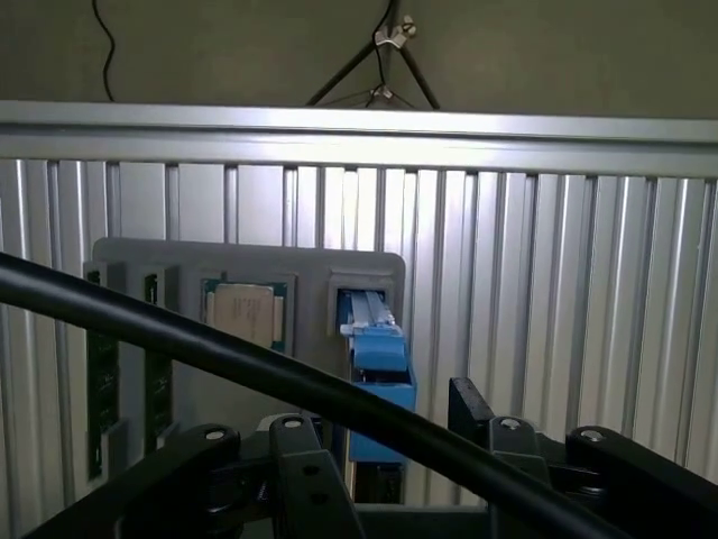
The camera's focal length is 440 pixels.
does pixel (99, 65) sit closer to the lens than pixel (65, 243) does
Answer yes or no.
no
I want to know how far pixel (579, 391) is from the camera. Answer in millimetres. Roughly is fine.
306 mm
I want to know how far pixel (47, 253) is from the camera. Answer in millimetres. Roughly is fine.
295 mm
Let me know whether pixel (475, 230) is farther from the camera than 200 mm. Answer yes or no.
yes
